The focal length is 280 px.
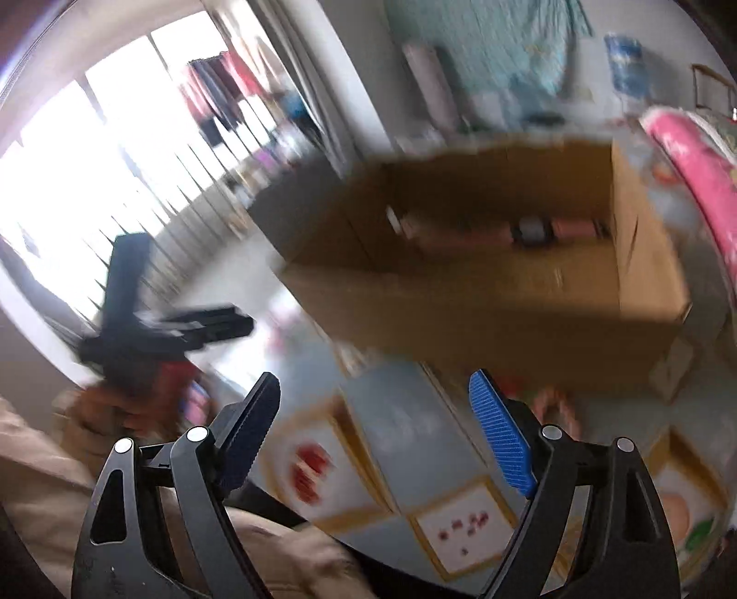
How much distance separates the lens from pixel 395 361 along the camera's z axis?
255 millimetres

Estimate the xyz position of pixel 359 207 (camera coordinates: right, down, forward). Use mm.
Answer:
(-19, -112, 317)

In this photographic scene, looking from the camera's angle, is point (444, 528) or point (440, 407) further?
point (440, 407)

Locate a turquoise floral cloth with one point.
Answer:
(493, 41)

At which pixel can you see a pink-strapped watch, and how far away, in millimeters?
(529, 230), 266 millimeters

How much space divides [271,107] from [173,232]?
4.807 ft

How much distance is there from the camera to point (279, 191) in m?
1.362

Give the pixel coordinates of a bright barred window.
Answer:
(106,175)

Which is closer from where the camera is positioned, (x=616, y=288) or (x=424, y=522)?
(x=424, y=522)

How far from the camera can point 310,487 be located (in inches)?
7.92

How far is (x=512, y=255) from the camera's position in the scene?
0.273m

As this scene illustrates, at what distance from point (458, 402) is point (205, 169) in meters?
2.537

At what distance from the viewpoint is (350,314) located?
0.214m

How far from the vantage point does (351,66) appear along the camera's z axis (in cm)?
121.0

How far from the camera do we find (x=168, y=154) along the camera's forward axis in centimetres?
160.5

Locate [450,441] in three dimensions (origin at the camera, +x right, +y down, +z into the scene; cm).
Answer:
(5.5, 10.2, 18.7)

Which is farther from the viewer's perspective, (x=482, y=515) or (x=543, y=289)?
(x=543, y=289)

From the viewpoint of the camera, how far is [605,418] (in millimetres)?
140

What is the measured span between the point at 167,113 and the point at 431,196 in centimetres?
251.0

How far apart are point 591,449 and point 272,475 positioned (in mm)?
264
